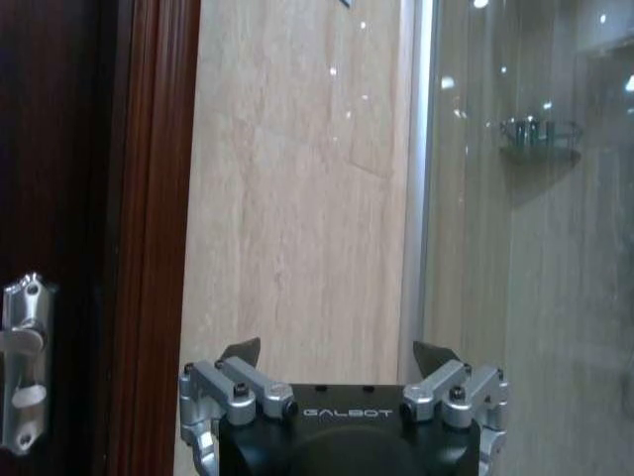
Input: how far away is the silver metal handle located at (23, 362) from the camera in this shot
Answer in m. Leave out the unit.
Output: 0.334
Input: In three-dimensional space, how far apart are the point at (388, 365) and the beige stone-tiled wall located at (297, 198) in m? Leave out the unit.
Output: 0.354
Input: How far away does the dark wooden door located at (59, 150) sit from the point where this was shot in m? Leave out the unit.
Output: 0.357
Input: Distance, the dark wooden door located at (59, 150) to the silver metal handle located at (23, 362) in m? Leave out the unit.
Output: 0.173
